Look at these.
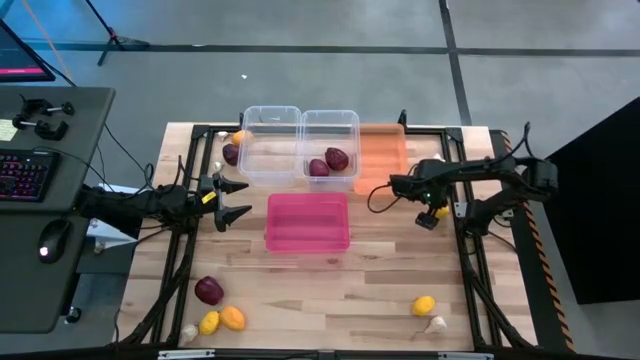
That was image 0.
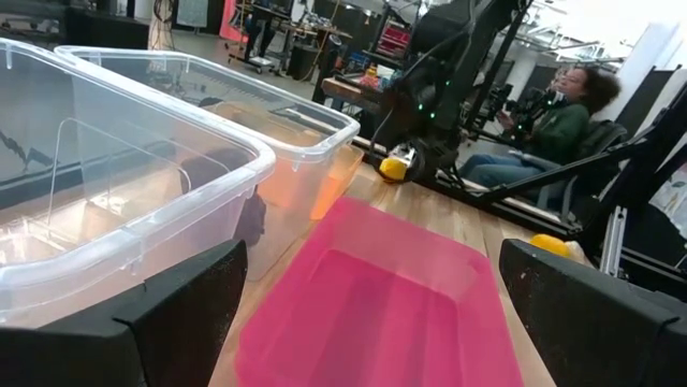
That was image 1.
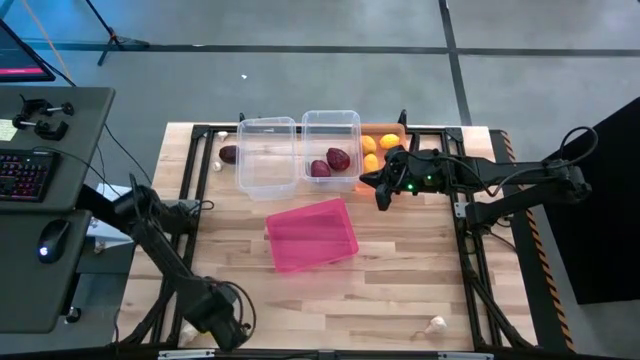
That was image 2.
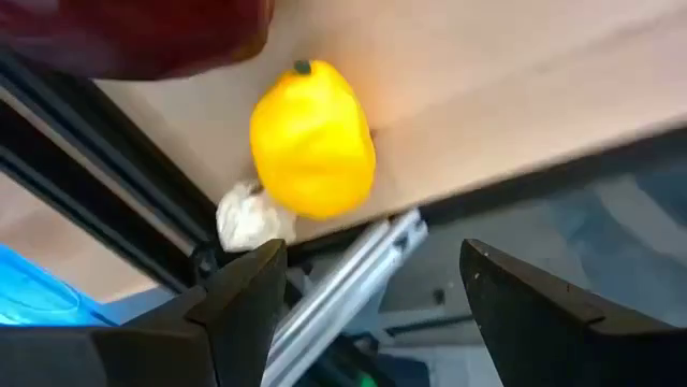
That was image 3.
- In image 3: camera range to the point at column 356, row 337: 325 mm.
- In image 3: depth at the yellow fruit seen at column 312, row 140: 133 mm.
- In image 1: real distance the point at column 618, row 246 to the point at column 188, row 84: 770 mm.
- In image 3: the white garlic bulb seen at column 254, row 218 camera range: 178 mm.
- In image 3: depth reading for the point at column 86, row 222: 210 mm.
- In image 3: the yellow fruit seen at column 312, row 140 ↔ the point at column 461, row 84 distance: 72 mm.
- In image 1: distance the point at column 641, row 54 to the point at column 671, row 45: 217 mm.
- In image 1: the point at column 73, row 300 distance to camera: 130 mm.
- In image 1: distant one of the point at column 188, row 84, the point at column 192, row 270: The point at column 188, row 84.
